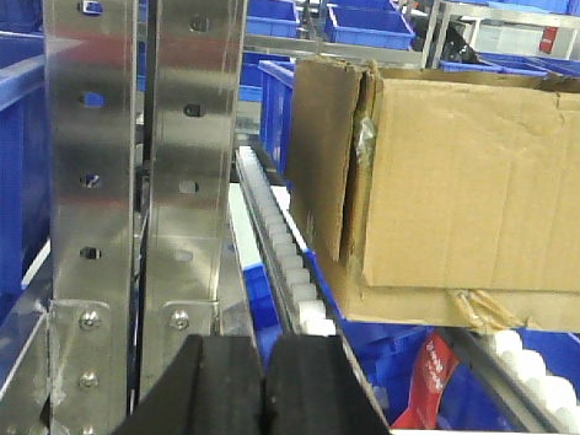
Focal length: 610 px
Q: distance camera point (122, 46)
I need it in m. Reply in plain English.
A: The camera sees point (122, 46) at a depth of 0.310 metres.
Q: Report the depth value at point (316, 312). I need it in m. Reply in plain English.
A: The estimated depth of point (316, 312) from the camera is 0.484 metres.
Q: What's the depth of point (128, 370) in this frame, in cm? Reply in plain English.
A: The distance from the camera to point (128, 370) is 40.7 centimetres.
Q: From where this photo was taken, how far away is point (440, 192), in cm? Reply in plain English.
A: From the lens, point (440, 192) is about 45.2 centimetres away.
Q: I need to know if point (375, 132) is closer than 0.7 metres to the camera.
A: Yes
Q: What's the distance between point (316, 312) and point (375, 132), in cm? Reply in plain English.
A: Measured point to point, point (316, 312) and point (375, 132) are 15.1 centimetres apart.
